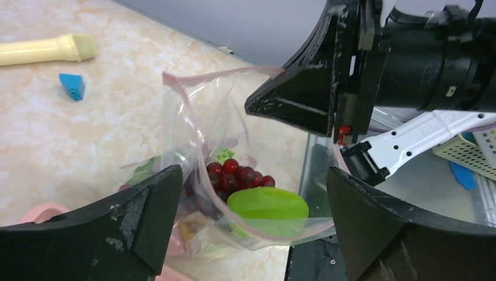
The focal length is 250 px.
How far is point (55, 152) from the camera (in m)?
0.384
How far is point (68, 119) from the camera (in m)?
0.413
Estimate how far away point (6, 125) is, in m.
0.379
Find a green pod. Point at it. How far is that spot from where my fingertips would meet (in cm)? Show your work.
Where the fingertips would meet: at (252, 173), depth ~ 14.9 cm
Green pod: at (268, 209), depth ~ 24.8 cm
Forward = object depth - fingertip depth = 24.8 - 14.9 = 9.9 cm
Right of the fingertips ~ 1.6 cm
Down from the fingertips ~ 4.8 cm
Distance = sqrt(forward**2 + right**2 + down**2) = sqrt(9.9**2 + 1.6**2 + 4.8**2) = 11.1 cm
